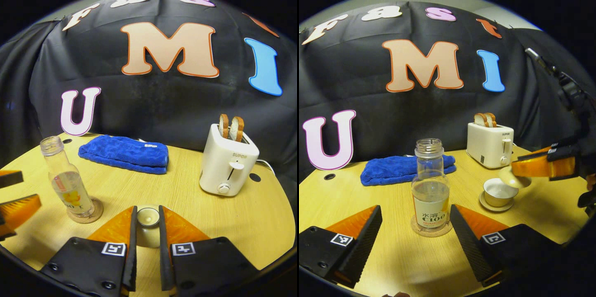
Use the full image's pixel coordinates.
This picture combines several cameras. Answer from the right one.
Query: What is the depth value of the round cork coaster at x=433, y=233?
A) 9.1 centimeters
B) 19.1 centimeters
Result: B
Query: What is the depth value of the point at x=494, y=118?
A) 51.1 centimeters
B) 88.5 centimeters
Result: A
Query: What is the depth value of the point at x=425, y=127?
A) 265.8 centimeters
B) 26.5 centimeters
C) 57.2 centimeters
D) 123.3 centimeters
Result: C
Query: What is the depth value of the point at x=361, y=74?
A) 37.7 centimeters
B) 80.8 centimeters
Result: A
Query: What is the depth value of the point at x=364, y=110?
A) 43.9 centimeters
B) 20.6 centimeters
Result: A
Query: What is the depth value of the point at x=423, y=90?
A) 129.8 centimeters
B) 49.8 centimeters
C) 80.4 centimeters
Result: B
